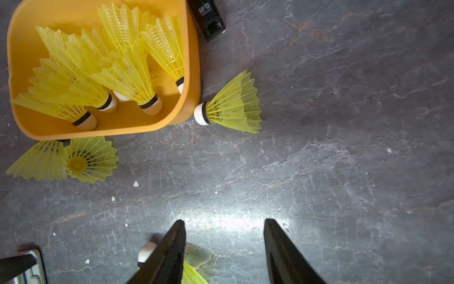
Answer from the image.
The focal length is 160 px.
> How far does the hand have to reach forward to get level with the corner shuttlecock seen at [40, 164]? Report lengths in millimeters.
126 mm
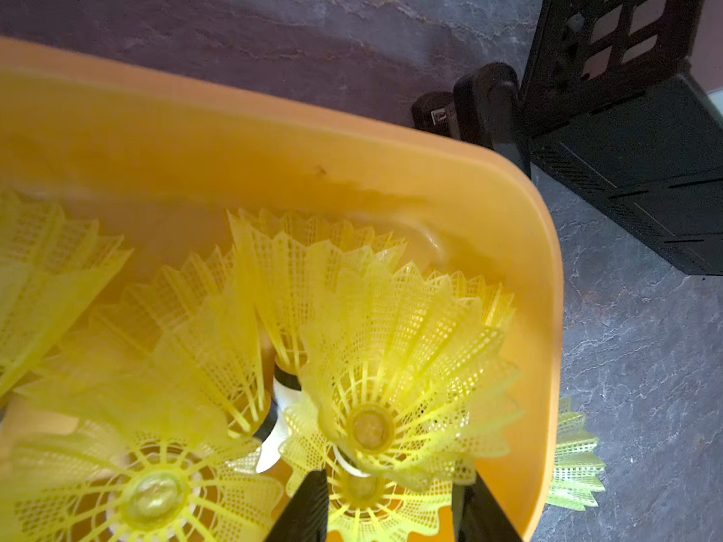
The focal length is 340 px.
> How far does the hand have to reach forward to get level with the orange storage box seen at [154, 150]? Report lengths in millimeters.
41 mm
